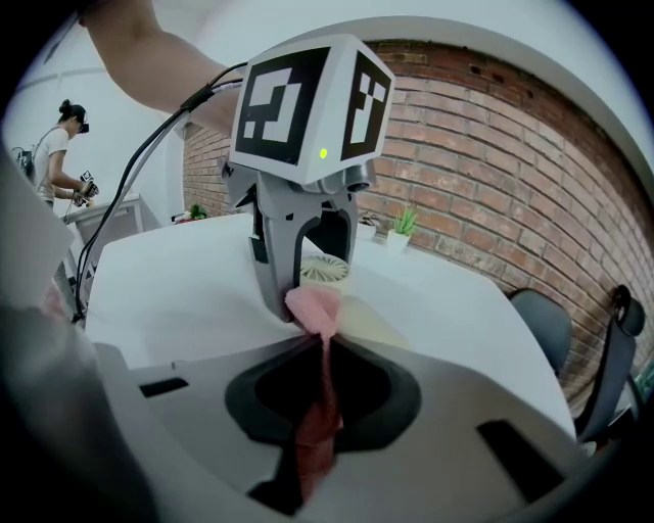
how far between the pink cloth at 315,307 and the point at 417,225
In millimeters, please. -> roughly 427 mm
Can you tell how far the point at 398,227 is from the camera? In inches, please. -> roughly 14.1 in
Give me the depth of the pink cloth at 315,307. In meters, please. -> roughly 0.117 m
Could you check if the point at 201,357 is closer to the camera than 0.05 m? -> no
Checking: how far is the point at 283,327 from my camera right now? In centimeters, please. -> roughly 13.0 cm
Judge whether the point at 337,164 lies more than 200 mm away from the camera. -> no
